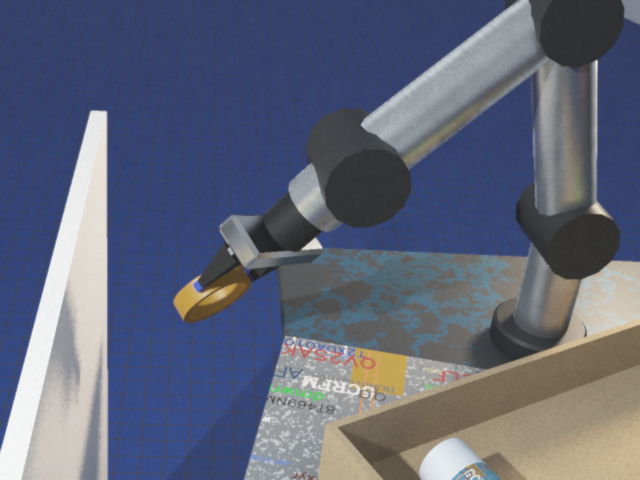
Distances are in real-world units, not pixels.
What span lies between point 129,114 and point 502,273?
86.79 inches

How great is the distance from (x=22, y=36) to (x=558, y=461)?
10.876 feet

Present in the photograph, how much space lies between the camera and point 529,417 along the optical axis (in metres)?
1.183

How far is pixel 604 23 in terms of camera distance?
1.039 m

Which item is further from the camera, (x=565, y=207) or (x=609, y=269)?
(x=609, y=269)

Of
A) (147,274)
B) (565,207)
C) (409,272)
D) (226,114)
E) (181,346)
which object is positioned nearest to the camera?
(565,207)

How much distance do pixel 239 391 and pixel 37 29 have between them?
233.1cm

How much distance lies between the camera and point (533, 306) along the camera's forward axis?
1.261m

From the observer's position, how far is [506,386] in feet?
3.792

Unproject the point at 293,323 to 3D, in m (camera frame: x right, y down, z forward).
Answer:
(-0.034, 0.108, 1.304)

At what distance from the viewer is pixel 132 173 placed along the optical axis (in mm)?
3055

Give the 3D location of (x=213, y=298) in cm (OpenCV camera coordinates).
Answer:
(-12.9, 7.1, 121.7)

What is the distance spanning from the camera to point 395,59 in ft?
13.599

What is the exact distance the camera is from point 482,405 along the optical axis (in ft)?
3.769

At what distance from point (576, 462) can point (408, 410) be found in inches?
8.23

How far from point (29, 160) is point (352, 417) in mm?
2256

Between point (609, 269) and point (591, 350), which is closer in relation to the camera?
point (591, 350)

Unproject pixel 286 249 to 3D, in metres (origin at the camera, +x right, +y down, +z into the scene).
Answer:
(-0.037, 0.011, 1.111)

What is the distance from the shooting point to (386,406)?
106.1 cm

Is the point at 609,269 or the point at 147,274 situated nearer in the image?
the point at 609,269

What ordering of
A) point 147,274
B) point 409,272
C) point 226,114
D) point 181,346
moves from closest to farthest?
point 409,272
point 181,346
point 147,274
point 226,114

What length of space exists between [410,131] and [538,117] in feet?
0.581

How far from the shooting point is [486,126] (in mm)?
3649
